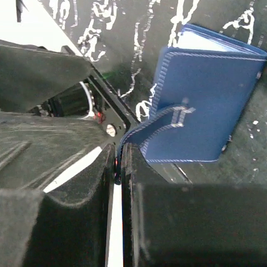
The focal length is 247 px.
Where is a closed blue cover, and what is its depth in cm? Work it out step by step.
Position in the image: (208, 107)
Endpoints: (167, 162), (223, 35)
Size in pixels = √((223 - 167)² + (162 - 35)²) = 139 px
Actual size ≈ 11.4 cm
Depth = focal length · actual size / size in pixels = 247 · 11.4 / 139 = 20.3 cm
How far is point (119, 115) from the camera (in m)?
0.350
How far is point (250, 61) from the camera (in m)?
0.172
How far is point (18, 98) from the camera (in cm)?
18.6
